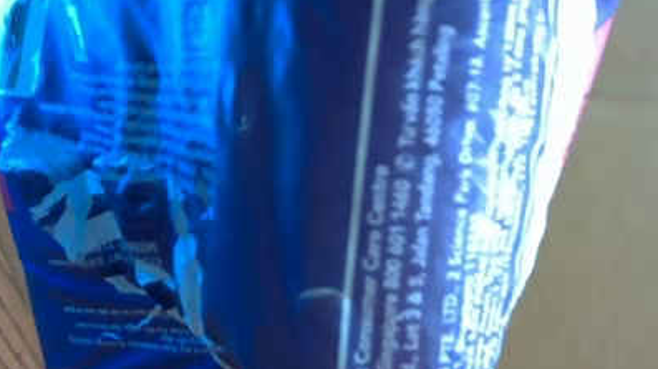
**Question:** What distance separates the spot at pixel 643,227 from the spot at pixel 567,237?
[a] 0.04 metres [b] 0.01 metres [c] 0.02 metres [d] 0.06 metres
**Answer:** a

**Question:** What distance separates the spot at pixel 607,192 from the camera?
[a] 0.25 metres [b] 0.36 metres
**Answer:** a

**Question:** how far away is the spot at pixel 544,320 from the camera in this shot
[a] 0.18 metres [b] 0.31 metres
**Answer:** b

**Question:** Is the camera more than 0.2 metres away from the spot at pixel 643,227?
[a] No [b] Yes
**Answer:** b

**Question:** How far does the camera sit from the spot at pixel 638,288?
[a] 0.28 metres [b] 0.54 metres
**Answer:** a

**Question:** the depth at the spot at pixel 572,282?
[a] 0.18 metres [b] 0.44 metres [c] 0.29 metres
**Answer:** c

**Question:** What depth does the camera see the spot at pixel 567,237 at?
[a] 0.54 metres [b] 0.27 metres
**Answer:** b

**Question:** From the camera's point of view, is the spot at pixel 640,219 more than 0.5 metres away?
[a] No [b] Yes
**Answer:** a

